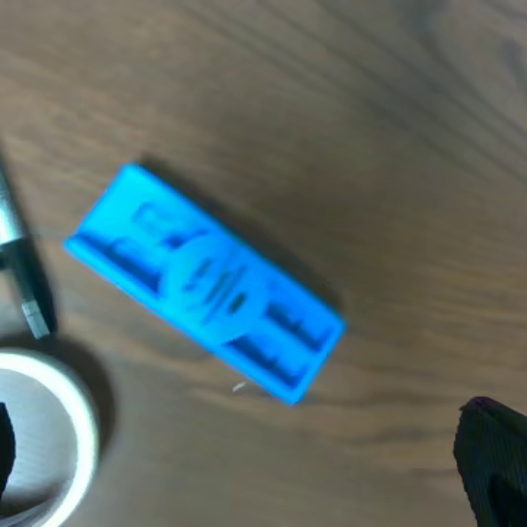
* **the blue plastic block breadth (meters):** 0.052
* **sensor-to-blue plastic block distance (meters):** 0.234
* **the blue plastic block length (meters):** 0.142
